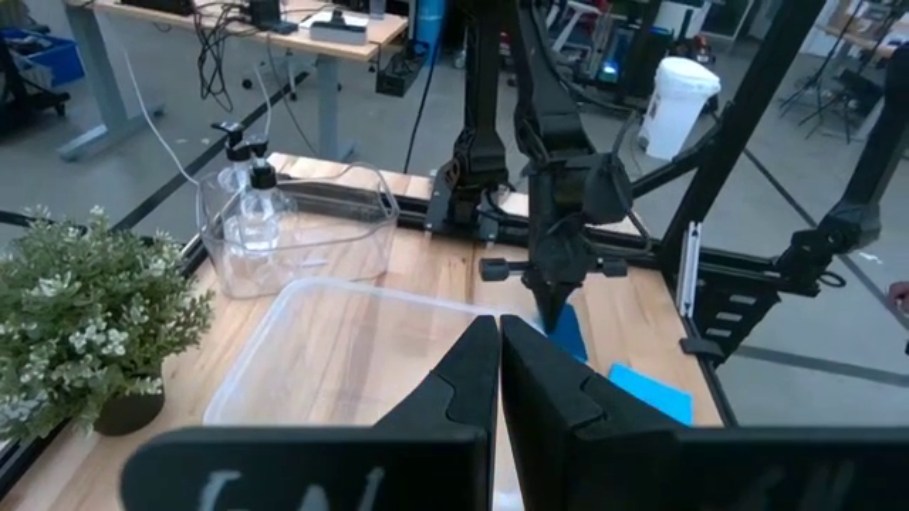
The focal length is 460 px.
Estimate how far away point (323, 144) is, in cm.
255.6
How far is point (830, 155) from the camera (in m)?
3.865
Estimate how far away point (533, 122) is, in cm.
53.2
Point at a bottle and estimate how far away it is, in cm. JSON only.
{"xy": [235, 172], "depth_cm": 61.0}
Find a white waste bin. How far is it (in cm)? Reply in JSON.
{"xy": [686, 87], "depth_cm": 298.5}
